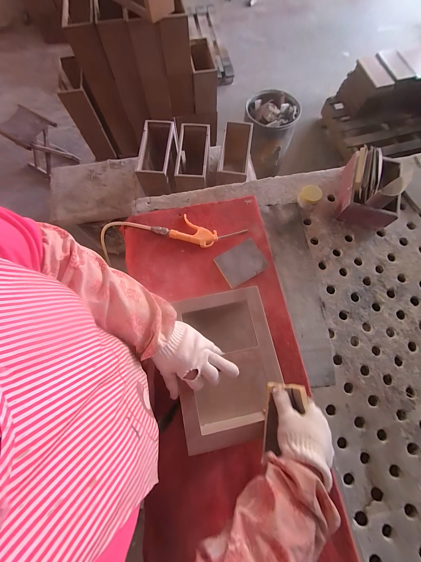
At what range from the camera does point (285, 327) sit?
552 mm

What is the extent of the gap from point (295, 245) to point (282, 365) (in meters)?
0.333

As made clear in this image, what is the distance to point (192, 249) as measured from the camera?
609 millimetres

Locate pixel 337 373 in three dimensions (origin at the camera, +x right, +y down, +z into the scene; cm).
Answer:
(31.0, 22.4, 53.2)

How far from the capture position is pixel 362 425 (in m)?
0.500

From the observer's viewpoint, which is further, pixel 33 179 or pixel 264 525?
pixel 33 179

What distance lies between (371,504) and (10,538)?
66.0 centimetres

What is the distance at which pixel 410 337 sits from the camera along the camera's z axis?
21.87 inches

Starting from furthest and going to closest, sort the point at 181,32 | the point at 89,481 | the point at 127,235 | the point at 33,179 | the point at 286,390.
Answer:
the point at 33,179 → the point at 181,32 → the point at 127,235 → the point at 286,390 → the point at 89,481

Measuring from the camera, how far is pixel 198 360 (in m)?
0.392

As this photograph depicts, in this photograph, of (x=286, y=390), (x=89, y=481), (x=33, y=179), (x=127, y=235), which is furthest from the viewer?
(x=33, y=179)

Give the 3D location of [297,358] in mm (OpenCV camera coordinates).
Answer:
(212, 188, 531)

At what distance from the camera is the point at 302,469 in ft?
0.941

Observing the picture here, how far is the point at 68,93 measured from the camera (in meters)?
1.060

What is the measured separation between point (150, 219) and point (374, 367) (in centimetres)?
70.5

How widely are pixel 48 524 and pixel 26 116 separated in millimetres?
2058

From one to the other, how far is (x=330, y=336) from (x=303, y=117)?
1868 mm

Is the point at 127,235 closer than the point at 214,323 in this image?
No

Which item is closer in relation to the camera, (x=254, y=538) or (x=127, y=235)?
(x=254, y=538)

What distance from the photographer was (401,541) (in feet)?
1.463

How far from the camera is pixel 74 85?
1160 mm

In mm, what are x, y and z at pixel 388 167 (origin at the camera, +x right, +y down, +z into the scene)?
(522, -331, 642)

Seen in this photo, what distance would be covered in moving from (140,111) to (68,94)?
1.128 feet
